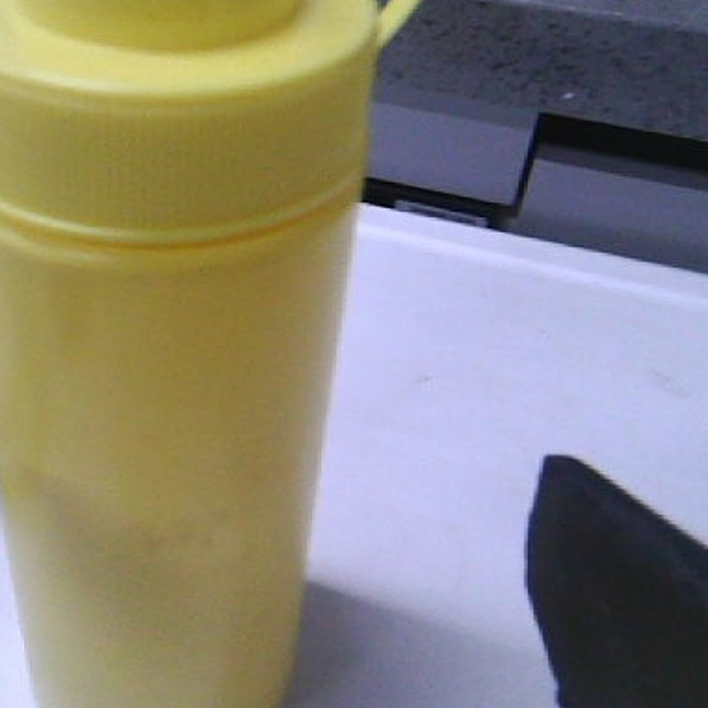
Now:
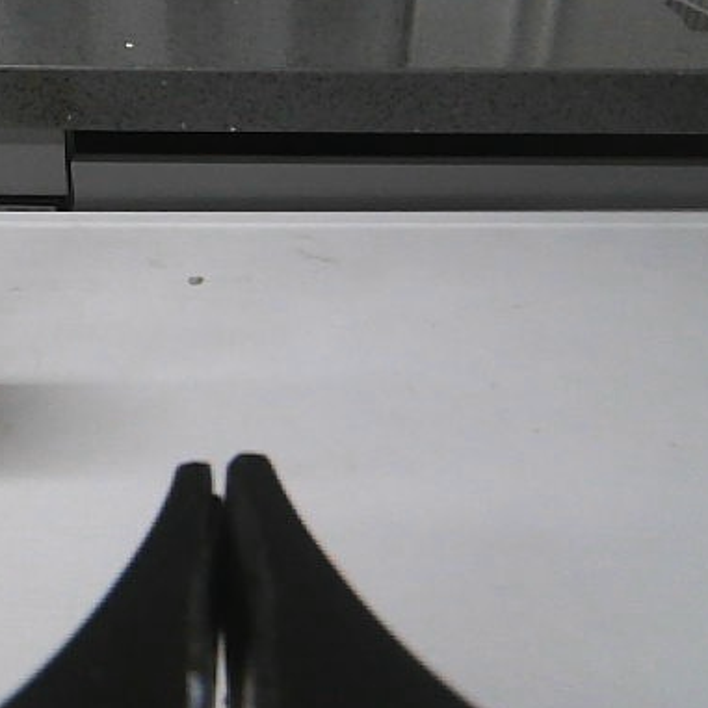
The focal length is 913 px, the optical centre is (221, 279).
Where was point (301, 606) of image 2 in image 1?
on the gripper
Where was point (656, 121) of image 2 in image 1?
out of view
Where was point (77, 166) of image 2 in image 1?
[542, 166]
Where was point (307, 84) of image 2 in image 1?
out of view
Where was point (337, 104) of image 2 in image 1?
out of view
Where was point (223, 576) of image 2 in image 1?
on the gripper
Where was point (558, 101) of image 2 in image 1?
out of view
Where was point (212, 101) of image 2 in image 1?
out of view
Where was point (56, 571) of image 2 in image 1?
out of view
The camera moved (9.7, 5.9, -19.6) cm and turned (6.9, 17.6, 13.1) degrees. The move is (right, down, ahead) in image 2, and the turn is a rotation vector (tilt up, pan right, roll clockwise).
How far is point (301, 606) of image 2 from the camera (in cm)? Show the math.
In image 1: it moves with the camera, so can't triangulate
Depth by eye ≈ 7.9 cm
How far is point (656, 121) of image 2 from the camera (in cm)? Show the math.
In image 1: out of view, so can't triangulate
Depth by eye ≈ 55.6 cm
